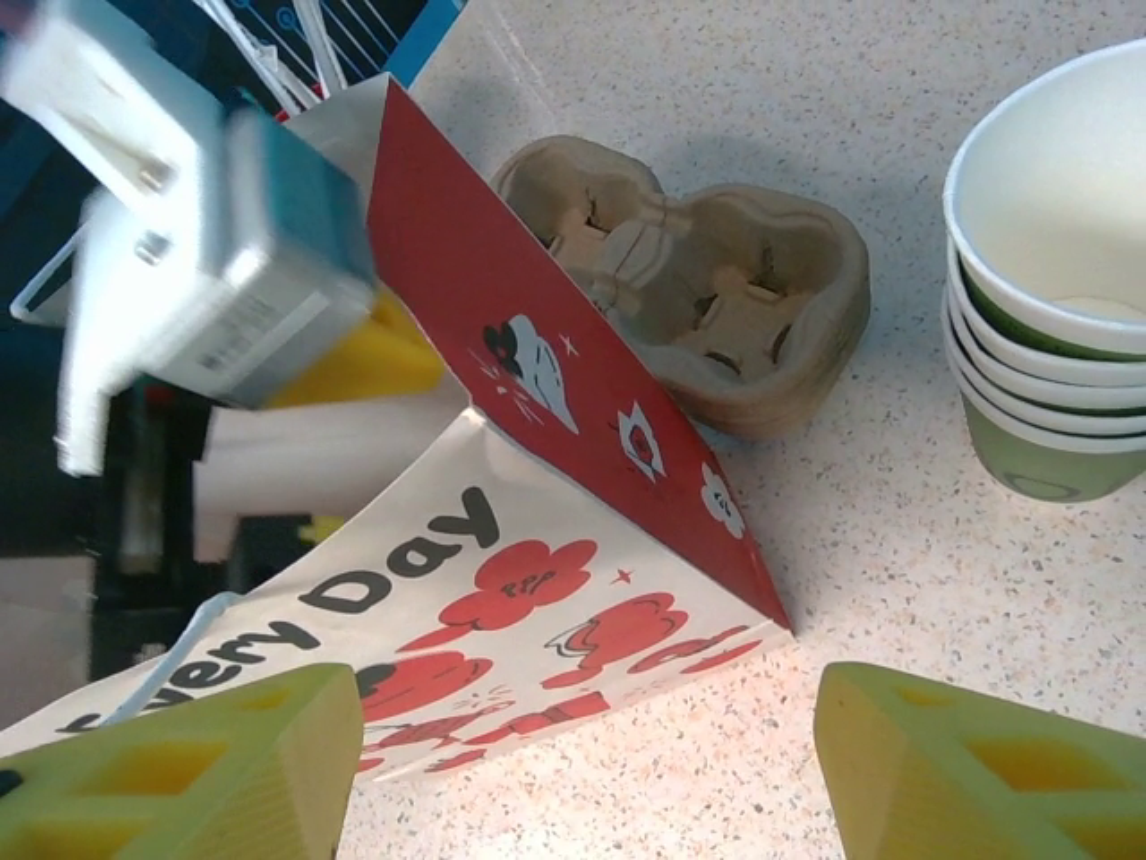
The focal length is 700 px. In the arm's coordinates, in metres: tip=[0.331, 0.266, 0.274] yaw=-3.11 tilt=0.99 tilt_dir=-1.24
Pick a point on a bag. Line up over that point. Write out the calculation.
Bag: pixel (538, 593)
Where the gripper would land: (832, 756)
Gap right in the picture ≈ -0.045 m
Gap up in the picture ≈ 0.034 m
Picture right, in the arm's axes = (cos(yaw), sin(yaw)) = (cos(-3.11), sin(-3.11)) = (-1.000, -0.032)
Picture up, in the arm's axes = (-sin(yaw), cos(yaw)) = (0.032, -1.000)
Move = gap right × picture right + gap up × picture up = -0.045 × (-1.000, -0.032) + 0.034 × (0.032, -1.000) = (0.046, -0.033) m
New position = tip + move = (0.331, 0.266) + (0.046, -0.033) = (0.377, 0.233) m
Distance to move = √(0.046² + (-0.033)²) = 0.057 m
Lined up before moving (within 0.02 m)? 0.057 ≥ 0.02, so no
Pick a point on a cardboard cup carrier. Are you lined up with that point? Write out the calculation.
Cardboard cup carrier: pixel (699, 287)
Where the gripper would land: (832, 756)
Gap right in the picture ≈ -0.022 m
Gap up in the picture ≈ 0.216 m
Picture right, in the arm's axes = (cos(yaw), sin(yaw)) = (cos(-3.11), sin(-3.11)) = (-1.000, -0.032)
Picture up, in the arm's axes = (-sin(yaw), cos(yaw)) = (0.032, -1.000)
Move = gap right × picture right + gap up × picture up = -0.022 × (-1.000, -0.032) + 0.216 × (0.032, -1.000) = (0.029, -0.215) m
New position = tip + move = (0.331, 0.266) + (0.029, -0.215) = (0.360, 0.051) m
Distance to move = √(0.029² + (-0.215)²) = 0.217 m
Lined up (within 0.02 m)? 0.217 ≥ 0.02, so no
